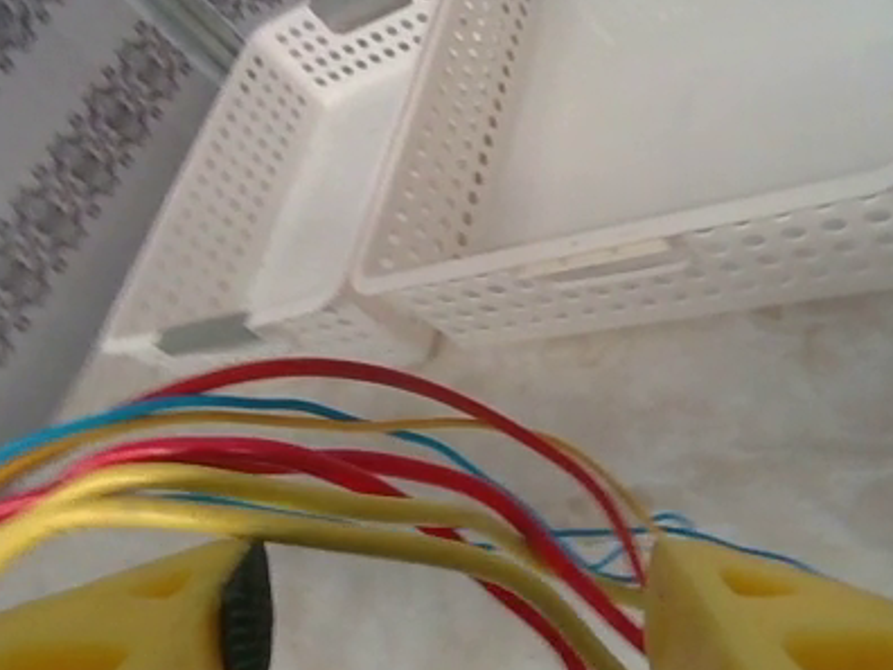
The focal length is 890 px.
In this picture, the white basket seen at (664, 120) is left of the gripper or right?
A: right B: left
A
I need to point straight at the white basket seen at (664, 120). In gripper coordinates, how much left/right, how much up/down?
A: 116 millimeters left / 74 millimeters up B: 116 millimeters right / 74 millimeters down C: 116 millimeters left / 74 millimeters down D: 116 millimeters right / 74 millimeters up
B
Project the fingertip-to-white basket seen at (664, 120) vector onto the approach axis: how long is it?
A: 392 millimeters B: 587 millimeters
A
